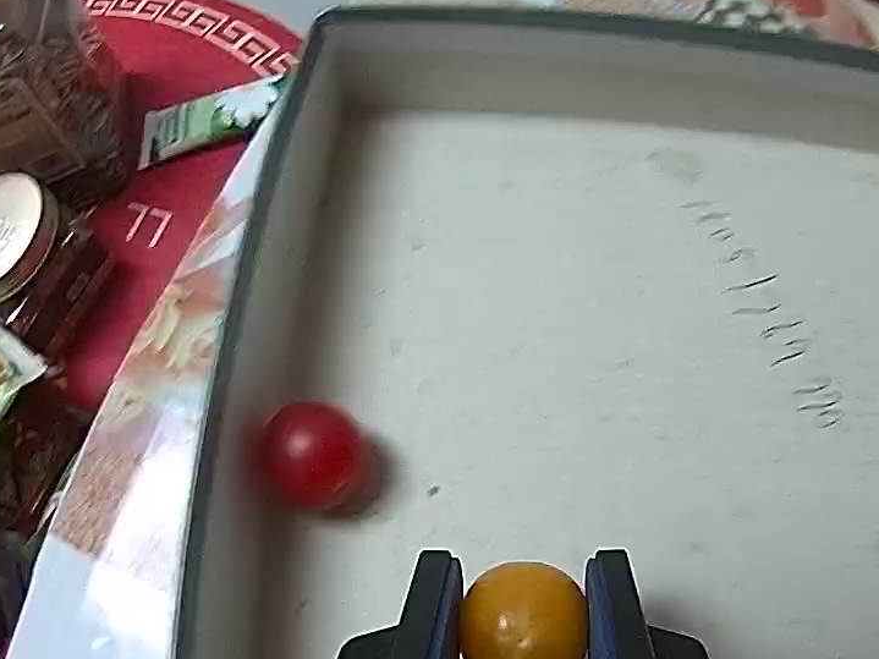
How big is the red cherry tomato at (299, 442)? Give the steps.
True size ≈ 2.2 cm
Edges: (272, 415), (351, 494)
Size in pixels = √((351 − 272)² + (494 − 415)²) = 112 px
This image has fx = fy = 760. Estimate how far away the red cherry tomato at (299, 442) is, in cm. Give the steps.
Distance from the camera = focal length × true size ÷ size in pixels = 760 × 2.2 ÷ 112 = 14.9 cm
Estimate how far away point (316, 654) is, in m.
0.14
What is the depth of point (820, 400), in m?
0.16
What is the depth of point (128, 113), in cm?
42.8
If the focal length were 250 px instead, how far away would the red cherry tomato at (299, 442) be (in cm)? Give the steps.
Distance from the camera = focal length × true size ÷ size in pixels = 250 × 2.2 ÷ 112 = 4.9 cm
